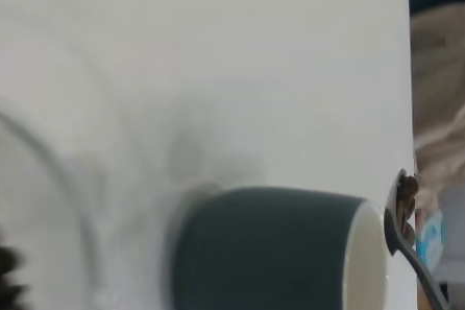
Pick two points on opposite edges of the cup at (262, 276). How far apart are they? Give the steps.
Real size ≈ 11.4 cm
Endpoints: (172, 272), (386, 283)
Apparent size = √((386 − 172)² + (283 − 272)²) = 214 px
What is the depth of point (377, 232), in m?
0.33
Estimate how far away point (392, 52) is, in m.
0.71
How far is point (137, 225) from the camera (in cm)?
28.8
